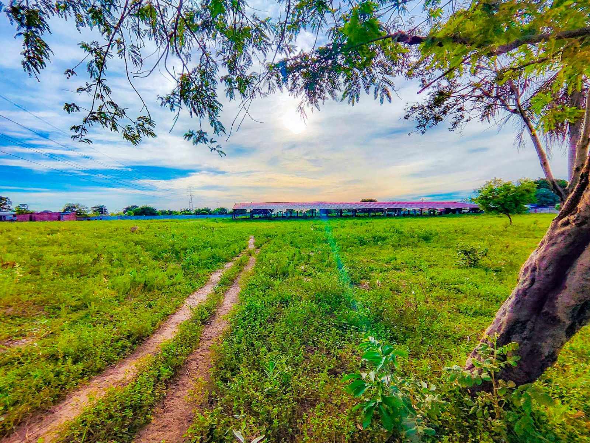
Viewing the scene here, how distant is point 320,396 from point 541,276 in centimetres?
301

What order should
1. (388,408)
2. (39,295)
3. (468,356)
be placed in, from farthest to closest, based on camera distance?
(39,295) → (468,356) → (388,408)

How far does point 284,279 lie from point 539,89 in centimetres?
782

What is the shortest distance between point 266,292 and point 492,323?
17.5 feet

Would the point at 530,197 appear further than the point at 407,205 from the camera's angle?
No

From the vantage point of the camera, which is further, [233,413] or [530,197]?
[530,197]

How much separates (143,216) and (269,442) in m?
82.9

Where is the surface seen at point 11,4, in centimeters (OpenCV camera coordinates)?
(-361, -276, 270)

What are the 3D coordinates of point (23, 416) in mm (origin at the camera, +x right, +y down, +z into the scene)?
(-3407, 2448, 2658)

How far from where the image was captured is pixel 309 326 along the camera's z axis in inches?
185

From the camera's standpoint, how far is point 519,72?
8.07ft

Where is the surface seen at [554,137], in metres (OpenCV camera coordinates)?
(6.55, -2.11, 5.35)

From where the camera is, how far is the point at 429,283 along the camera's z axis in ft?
23.5

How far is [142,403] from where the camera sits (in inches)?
112

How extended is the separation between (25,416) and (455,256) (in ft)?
45.4

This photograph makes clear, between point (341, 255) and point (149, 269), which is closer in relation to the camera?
point (149, 269)

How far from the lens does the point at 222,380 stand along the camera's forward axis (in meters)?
3.33

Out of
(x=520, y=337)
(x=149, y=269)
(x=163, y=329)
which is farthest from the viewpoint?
(x=149, y=269)

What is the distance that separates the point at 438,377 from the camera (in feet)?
10.1

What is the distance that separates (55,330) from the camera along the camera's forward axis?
4.37 metres

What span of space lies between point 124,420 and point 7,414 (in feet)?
4.61

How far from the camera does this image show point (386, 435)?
230cm

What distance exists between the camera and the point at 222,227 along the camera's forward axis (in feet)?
89.2
